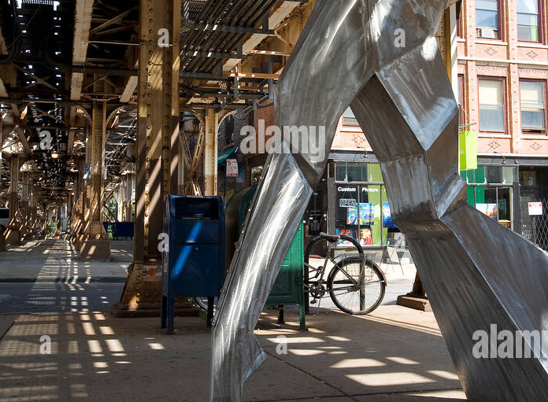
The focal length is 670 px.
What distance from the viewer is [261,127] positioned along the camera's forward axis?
3105 cm

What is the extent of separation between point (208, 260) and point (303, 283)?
4.48 feet

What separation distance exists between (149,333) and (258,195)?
484 centimetres

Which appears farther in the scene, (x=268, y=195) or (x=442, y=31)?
(x=442, y=31)

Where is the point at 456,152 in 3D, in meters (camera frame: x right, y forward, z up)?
(1.17, 4.24, 0.31)

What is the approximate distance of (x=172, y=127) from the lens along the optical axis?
1006cm

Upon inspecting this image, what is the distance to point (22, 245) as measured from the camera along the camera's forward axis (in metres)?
38.6

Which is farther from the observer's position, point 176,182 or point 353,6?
point 176,182

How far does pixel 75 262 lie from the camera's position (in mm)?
23383

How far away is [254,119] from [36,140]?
17.8 meters

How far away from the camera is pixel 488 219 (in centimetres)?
421

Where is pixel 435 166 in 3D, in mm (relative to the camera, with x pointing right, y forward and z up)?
(1016, 4166, 219)

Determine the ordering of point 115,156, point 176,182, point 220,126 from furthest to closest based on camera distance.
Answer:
point 115,156
point 220,126
point 176,182

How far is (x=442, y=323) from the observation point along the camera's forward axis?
468 cm

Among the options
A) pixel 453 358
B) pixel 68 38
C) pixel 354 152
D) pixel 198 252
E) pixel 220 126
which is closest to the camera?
pixel 453 358

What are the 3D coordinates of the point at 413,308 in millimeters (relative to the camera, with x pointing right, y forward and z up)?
(2323, 11109, -1787)

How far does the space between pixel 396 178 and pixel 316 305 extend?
243 inches

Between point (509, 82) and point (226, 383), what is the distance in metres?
26.6

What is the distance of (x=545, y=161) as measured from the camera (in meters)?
27.9

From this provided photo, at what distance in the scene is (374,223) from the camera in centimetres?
2707

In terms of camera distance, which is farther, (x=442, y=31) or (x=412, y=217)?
(x=442, y=31)

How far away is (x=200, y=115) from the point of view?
2670cm

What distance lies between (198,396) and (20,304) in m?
8.30
